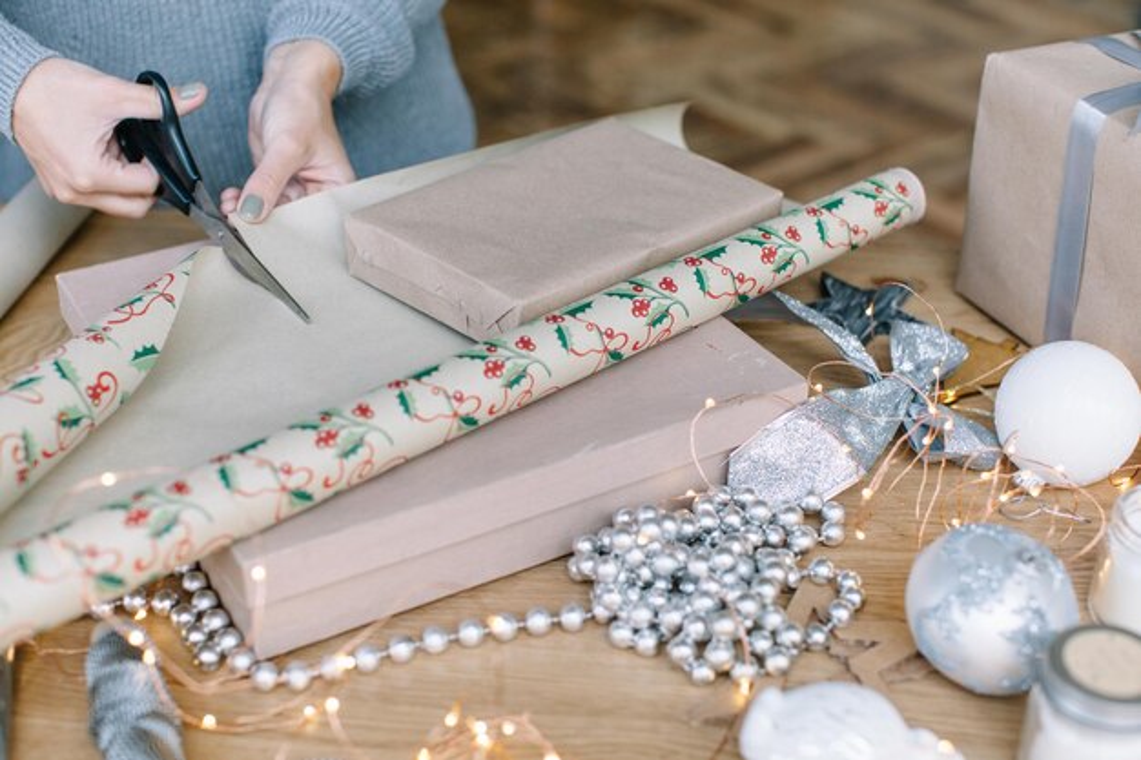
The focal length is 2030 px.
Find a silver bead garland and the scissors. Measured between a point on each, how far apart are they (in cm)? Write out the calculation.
Silver bead garland: pixel (635, 596), depth ≈ 98.0 cm
Scissors: pixel (190, 184), depth ≈ 115.4 cm
Offset in the image plane ≈ 32.8 cm
Depth offset = 115.4 − 98.0 = 17.4 cm
Straight-line distance = √(offset in the image plane² + depth offset²) = √(32.8² + 17.4²) = 37.1 cm
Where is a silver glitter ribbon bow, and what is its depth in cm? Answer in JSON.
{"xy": [863, 418], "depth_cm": 108.6}
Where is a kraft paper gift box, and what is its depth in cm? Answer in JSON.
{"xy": [483, 476], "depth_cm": 98.2}
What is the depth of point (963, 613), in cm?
91.1
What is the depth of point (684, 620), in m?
0.97
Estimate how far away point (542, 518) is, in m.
1.01
